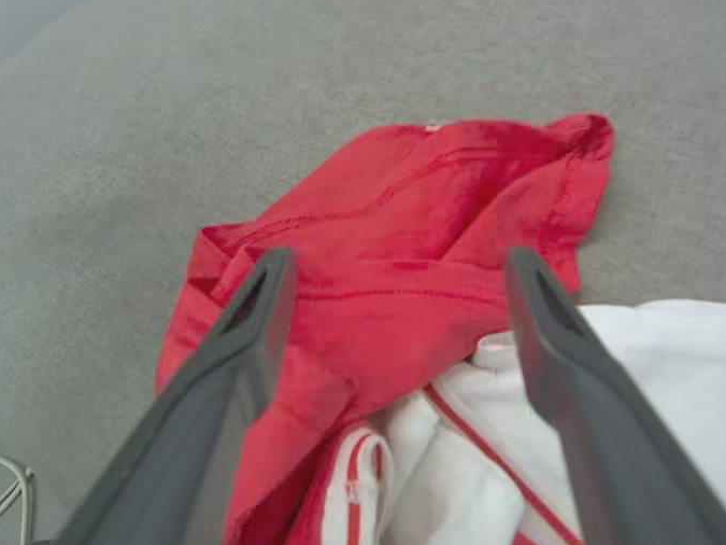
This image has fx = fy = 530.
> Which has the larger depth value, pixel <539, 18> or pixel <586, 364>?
Pixel <539, 18> is further.
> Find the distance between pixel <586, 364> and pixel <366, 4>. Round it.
They're about 35 cm apart.
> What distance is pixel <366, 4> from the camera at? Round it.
It's about 36 cm away.
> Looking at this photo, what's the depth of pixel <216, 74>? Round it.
36 cm, roughly.
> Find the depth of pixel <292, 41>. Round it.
It's about 36 cm away.
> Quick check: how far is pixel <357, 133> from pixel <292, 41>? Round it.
About 12 cm apart.
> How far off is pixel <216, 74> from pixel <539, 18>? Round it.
I get 22 cm.
